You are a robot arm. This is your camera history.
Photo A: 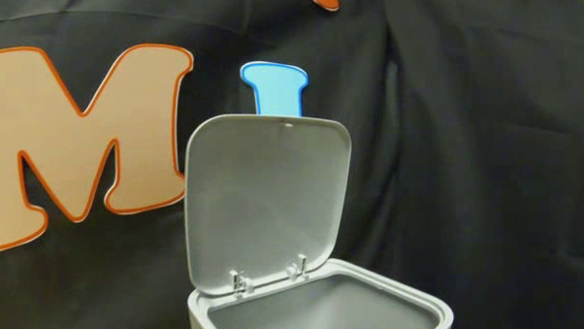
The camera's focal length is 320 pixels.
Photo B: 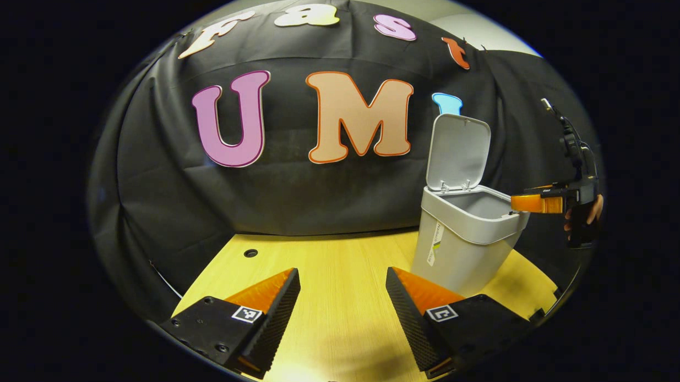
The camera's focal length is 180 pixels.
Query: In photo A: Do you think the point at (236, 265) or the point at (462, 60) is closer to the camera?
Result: the point at (236, 265)
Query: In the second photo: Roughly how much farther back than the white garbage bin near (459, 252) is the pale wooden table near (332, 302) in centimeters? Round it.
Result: approximately 9 cm
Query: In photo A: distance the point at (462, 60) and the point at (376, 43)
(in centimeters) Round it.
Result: approximately 23 cm
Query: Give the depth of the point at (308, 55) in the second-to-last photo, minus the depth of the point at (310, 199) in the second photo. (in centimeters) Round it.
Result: 12 cm
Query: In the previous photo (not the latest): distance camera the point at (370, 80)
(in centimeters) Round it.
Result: approximately 74 cm
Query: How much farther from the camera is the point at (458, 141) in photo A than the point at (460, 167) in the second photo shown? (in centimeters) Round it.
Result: 34 cm
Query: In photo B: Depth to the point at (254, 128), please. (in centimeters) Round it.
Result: approximately 38 cm
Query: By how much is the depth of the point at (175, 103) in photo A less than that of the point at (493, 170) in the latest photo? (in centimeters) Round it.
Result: 13 cm
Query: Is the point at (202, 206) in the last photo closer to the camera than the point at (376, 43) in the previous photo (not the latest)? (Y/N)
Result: Y
